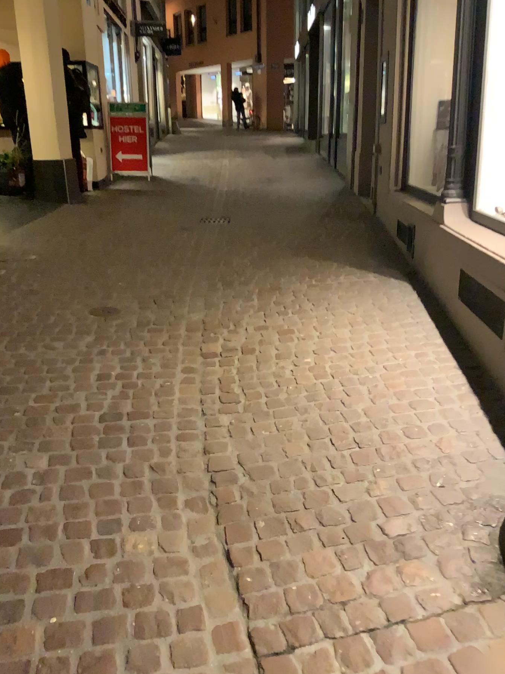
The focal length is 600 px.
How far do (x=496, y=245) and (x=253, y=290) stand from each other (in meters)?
1.82

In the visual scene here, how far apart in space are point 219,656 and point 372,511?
2.35ft

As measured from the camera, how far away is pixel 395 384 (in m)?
2.83

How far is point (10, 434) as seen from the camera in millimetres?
2454

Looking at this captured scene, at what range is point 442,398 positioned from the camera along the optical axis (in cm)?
267

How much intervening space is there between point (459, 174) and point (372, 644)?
9.72 feet

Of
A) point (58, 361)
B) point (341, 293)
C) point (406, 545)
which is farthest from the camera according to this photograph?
point (341, 293)

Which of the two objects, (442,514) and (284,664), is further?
(442,514)

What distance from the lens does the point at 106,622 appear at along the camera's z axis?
1599 mm

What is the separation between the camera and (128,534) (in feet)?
6.32

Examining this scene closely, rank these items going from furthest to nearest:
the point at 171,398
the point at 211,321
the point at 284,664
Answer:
the point at 211,321
the point at 171,398
the point at 284,664

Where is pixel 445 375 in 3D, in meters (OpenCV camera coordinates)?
(0.93, 0.19, 2.88)

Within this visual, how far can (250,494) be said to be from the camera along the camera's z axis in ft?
6.97

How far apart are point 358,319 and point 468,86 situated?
1.53m

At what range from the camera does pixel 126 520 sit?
1.99 metres

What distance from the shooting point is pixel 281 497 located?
210 cm

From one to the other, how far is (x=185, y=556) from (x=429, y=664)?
0.76m

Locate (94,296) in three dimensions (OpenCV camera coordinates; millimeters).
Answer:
(-1094, -281, 4166)

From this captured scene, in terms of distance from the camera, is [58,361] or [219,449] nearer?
[219,449]

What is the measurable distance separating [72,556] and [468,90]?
10.9 ft

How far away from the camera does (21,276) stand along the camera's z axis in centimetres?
457

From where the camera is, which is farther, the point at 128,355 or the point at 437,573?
the point at 128,355

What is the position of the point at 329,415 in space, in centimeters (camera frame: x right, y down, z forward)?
(34, 34, 260)
